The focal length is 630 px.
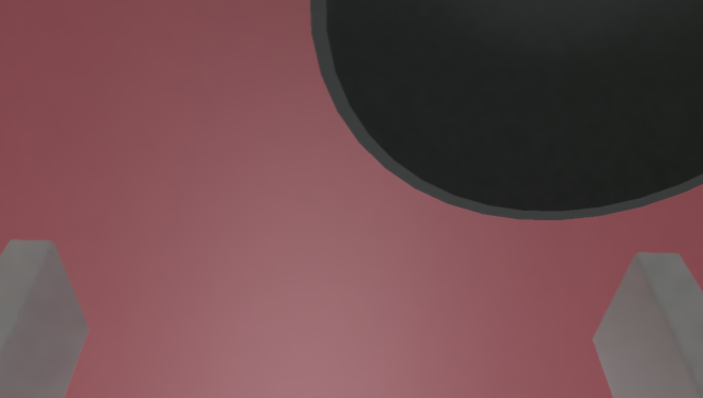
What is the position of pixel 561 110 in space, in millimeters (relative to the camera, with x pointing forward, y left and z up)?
(157, -52, 22)

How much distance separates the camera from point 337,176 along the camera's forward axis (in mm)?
185

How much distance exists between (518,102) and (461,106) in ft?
0.049

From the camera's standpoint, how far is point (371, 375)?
25.6cm

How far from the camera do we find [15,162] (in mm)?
183

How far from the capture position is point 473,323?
231 mm

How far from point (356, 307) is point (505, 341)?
0.059 m

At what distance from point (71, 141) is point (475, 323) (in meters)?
0.150

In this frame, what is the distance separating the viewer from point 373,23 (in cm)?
13.7

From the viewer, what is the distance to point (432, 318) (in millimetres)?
230

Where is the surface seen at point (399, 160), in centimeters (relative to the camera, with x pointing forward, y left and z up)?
(14.2, -1.1, 0.9)

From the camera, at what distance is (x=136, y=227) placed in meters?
0.200

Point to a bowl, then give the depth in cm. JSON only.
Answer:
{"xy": [553, 65], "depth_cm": 15.5}

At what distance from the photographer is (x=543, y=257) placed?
0.207 metres
